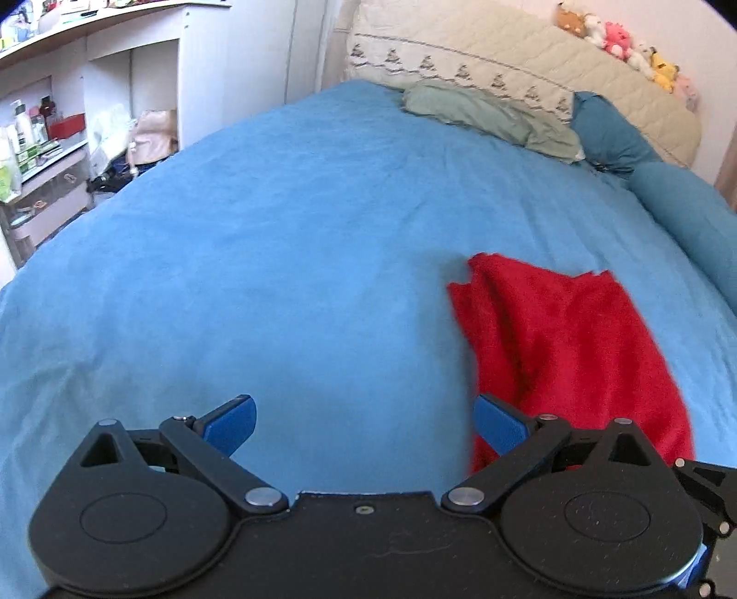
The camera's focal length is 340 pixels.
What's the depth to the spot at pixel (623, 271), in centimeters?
Its depth is about 41.9 cm.
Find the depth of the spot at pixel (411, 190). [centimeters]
It's roughly 43.6 cm from the lens.
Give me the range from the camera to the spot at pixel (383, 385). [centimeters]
It's roughly 21.0 cm from the lens.
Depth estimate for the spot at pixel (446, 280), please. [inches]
11.8 in from the camera.
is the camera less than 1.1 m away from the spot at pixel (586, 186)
yes
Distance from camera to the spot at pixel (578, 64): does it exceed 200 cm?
no
